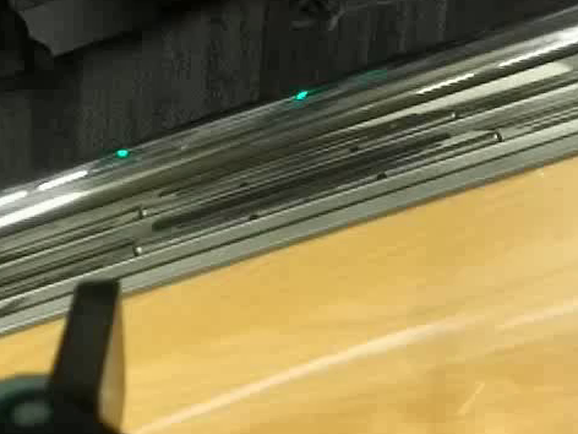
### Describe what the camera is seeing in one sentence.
A blurry, tilted view of a shiny metal strip with grooves running between a dark area at the top and a light brown surface below, with two small green glints and part of a black gripper at lower left.

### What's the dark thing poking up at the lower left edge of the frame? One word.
Gripper

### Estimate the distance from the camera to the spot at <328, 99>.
approx. 16.8 inches

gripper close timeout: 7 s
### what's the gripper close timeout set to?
The gripper close timeout is set to 7 s.

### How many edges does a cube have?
A cube has 12 edges.

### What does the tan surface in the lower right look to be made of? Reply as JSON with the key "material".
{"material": "wood"}

